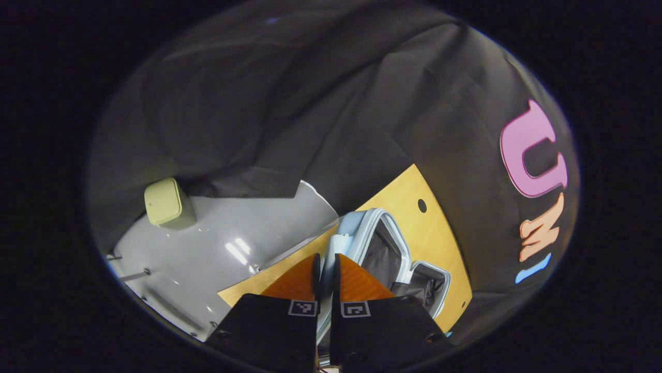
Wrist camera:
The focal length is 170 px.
- point x=339, y=176 camera range (cm): 90
- point x=279, y=171 distance to camera (cm): 83
- farther from lens, point x=322, y=206 or point x=286, y=66: point x=322, y=206
- camera-to-point x=337, y=159 distance (cm): 83
- point x=462, y=256 camera distance (cm): 53
- point x=349, y=166 distance from viewpoint (cm): 81
